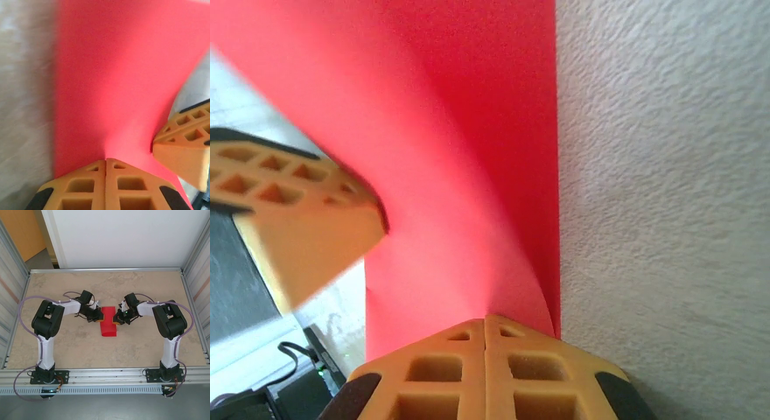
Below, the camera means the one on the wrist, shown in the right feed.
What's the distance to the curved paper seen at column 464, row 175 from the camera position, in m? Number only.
0.072
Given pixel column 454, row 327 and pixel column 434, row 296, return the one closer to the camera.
pixel column 454, row 327
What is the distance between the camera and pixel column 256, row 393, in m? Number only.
0.415
